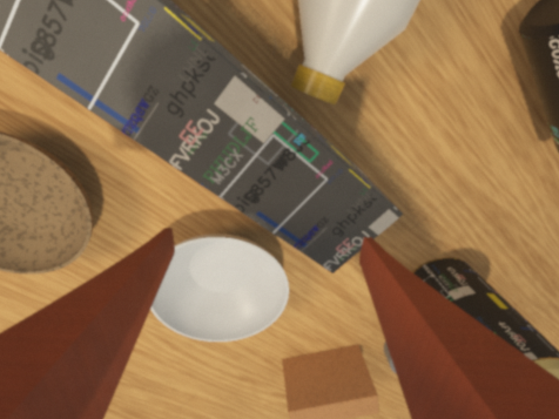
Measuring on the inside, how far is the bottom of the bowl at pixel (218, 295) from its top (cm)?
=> 3.2 centimetres.
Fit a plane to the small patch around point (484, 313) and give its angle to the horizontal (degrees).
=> 90°.
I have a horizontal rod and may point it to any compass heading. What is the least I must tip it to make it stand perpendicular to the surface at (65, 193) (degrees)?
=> 90°.
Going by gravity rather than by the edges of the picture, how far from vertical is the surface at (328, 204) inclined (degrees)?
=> 90°.
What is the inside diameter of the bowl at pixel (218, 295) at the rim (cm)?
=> 11.7 centimetres.
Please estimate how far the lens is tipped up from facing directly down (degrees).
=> 31°.
